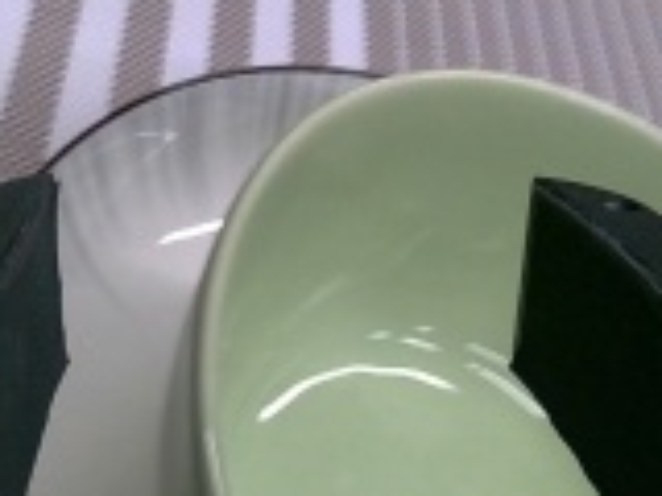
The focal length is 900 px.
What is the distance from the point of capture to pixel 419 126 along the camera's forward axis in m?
0.142

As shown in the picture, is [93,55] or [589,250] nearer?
[589,250]

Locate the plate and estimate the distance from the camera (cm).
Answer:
(138,183), 16.9 cm

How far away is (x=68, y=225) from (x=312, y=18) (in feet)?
0.388

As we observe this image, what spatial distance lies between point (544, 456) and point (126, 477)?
3.31 inches

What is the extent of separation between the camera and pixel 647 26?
328mm

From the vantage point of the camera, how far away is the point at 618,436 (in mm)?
90

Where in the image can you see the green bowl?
(494, 382)

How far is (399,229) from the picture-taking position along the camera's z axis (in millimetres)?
157

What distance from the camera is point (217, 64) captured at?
0.731 ft

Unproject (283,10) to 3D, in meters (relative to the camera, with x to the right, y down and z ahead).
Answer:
(-0.013, -0.065, 0.244)

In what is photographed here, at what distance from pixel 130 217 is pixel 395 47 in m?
0.117

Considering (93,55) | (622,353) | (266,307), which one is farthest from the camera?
(93,55)

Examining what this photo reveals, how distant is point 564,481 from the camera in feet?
0.617

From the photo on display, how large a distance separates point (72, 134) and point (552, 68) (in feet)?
0.529

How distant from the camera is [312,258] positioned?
14.8 cm

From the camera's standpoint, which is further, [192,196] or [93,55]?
[93,55]

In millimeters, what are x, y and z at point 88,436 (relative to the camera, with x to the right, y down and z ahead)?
(-42, 32, 152)

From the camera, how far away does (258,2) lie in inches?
9.51
